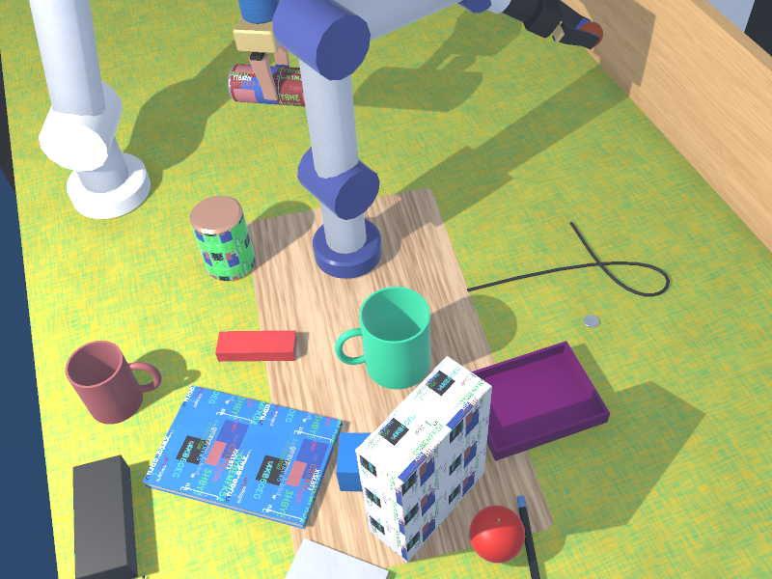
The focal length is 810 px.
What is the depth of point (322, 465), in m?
0.983
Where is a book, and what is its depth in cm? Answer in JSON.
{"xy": [245, 455], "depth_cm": 99.7}
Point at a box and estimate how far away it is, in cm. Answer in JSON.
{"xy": [425, 456], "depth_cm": 77.8}
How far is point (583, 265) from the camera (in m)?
1.169
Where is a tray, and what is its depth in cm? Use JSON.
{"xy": [539, 399], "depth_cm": 103.6}
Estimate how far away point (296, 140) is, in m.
1.382
